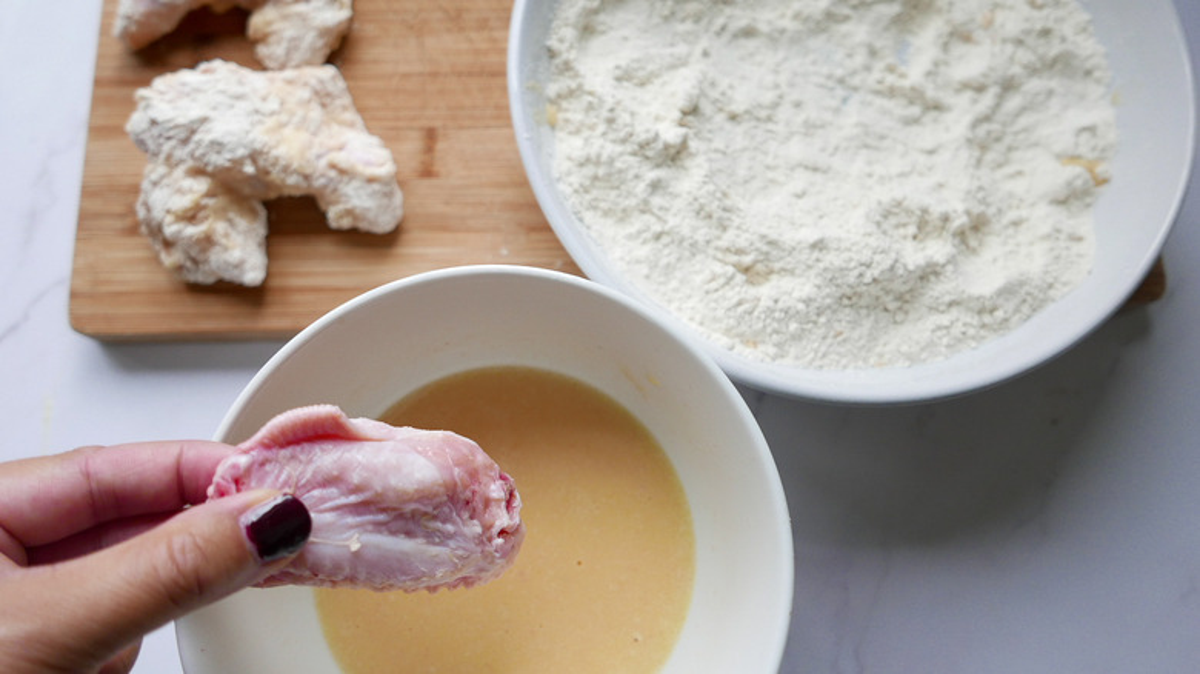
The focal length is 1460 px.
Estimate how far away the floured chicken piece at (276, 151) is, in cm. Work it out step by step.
Edges: (136, 201), (404, 201)
Real span: about 9.0 cm
Span in the image = 404 - 136 = 268 px
Depth = focal length * real span / span in the image = 1460 * 9.0 / 268 = 49.0 cm
